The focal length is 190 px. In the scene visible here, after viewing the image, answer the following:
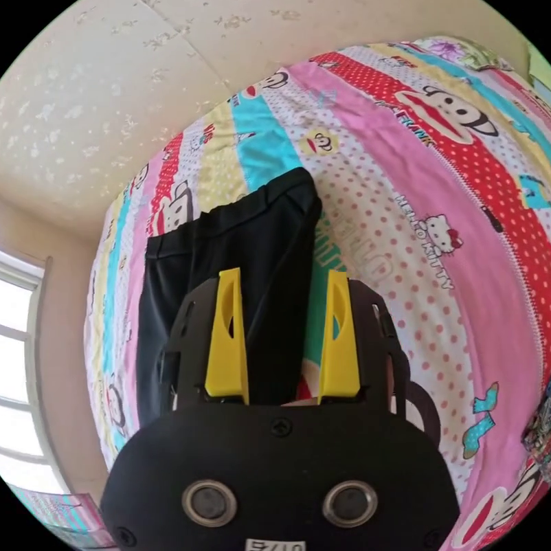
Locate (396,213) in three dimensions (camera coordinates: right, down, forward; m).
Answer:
(0.140, -0.073, 0.191)

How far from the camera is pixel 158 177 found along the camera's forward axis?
506 mm

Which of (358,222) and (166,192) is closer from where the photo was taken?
(358,222)

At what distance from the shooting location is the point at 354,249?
0.656 feet

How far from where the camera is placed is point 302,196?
0.229 metres

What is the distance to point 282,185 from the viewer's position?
247 mm

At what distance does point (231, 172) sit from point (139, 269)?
31.5 cm

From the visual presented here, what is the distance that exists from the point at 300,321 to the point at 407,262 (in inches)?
5.03

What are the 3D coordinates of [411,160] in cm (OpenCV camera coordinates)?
(18.8, -16.1, 19.8)

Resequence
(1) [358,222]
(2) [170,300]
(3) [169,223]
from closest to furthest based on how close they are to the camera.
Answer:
(1) [358,222], (2) [170,300], (3) [169,223]

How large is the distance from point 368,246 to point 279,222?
109mm

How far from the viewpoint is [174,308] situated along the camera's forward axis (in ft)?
0.907

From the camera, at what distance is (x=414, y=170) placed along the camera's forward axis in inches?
7.63

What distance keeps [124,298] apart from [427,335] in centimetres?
61.3

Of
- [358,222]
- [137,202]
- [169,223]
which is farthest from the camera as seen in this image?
[137,202]

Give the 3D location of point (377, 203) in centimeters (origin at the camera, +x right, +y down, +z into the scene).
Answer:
(12.2, -8.7, 20.3)

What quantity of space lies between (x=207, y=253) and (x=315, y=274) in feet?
0.515

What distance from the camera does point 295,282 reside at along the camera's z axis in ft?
0.634

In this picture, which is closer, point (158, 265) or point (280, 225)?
point (280, 225)

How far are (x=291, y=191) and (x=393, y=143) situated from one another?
0.180 meters

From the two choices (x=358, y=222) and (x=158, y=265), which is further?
(x=158, y=265)

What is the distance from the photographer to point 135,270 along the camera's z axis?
41.6 centimetres

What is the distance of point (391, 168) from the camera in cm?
20.8
